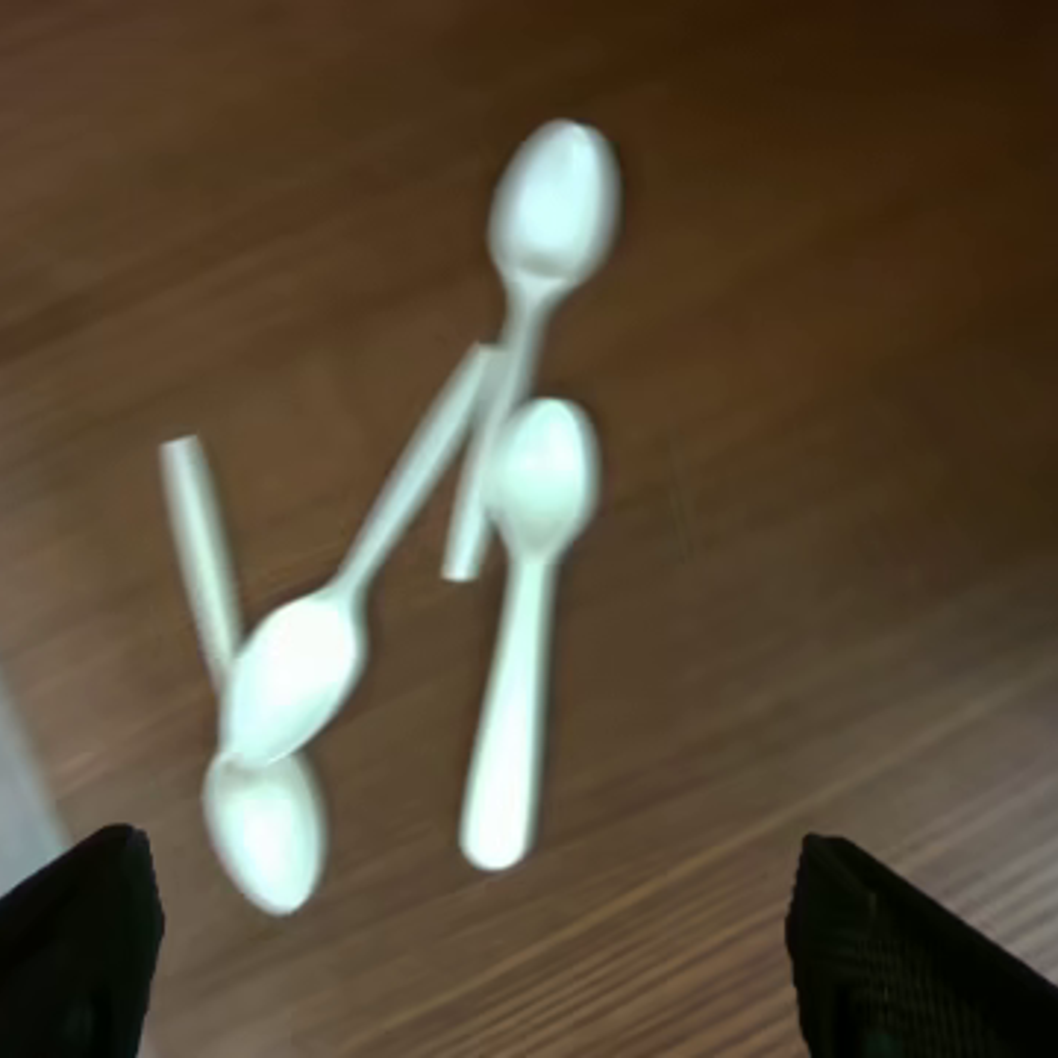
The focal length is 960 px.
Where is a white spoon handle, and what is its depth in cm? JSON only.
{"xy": [180, 454], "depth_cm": 34.4}
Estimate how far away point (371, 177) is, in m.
0.359
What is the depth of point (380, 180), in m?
0.358
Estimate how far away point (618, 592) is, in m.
0.335
